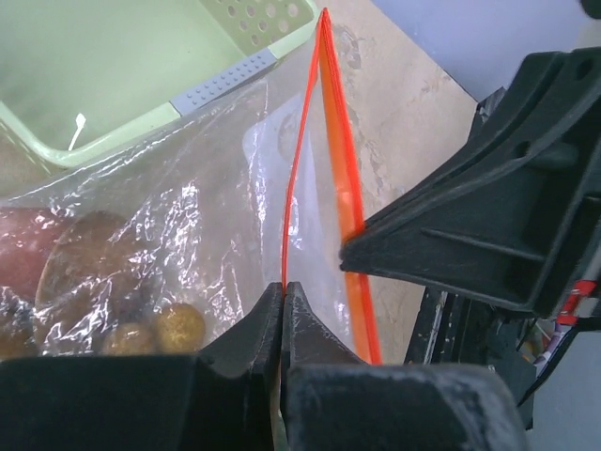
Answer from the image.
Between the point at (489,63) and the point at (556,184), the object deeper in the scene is the point at (489,63).
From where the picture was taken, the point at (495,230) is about 5.9 in away.
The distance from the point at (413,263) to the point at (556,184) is 2.4 in.
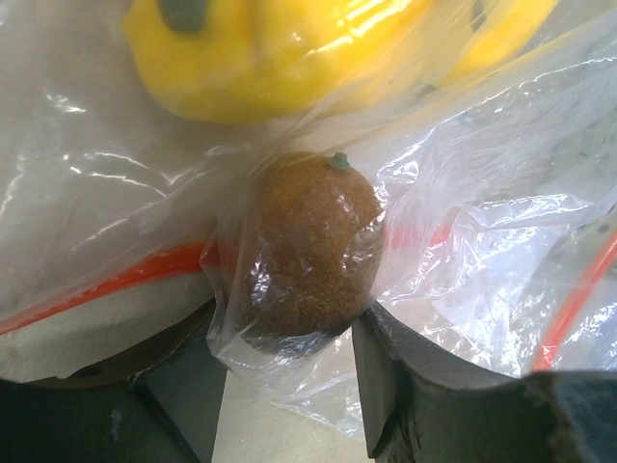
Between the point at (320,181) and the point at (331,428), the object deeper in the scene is the point at (331,428).
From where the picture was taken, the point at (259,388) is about 6.8 in away.
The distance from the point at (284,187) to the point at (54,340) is 3.4 in.
